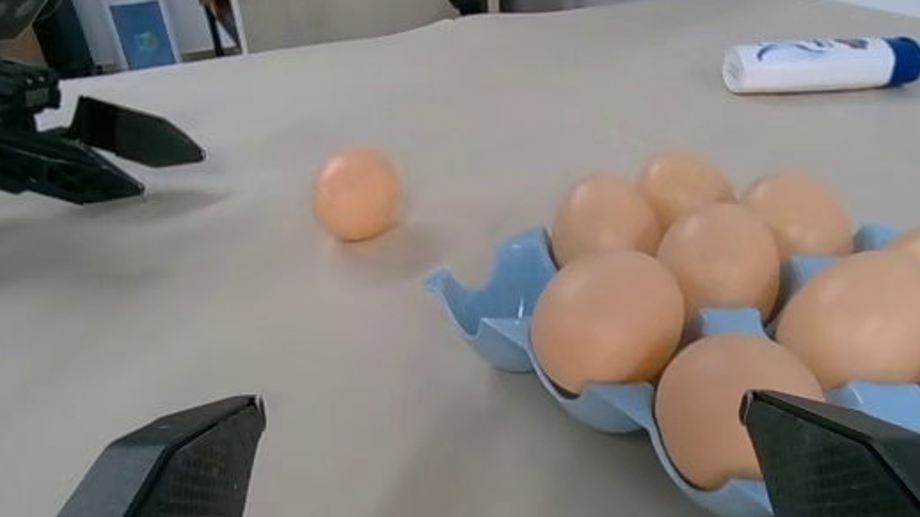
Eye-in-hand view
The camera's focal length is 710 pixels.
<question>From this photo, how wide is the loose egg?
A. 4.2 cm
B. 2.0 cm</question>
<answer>A. 4.2 cm</answer>
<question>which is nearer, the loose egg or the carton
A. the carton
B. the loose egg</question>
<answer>A. the carton</answer>
